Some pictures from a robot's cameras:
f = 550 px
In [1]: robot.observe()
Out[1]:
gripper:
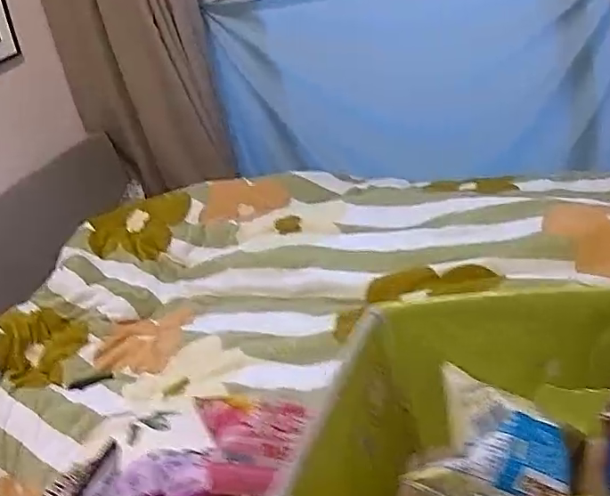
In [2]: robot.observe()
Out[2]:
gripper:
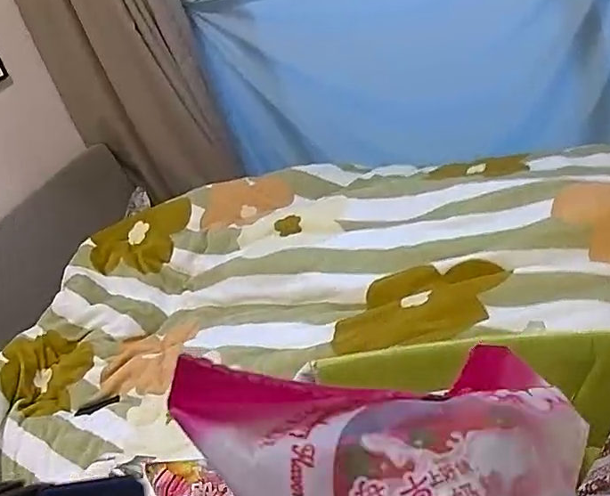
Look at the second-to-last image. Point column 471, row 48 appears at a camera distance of 1.4 meters.
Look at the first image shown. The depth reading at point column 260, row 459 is 0.4 meters.
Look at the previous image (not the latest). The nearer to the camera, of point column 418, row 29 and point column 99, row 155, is point column 418, row 29.
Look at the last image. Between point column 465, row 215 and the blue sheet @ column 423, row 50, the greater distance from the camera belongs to the blue sheet @ column 423, row 50.
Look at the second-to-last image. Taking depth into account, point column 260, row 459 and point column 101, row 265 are 1.1 meters apart.
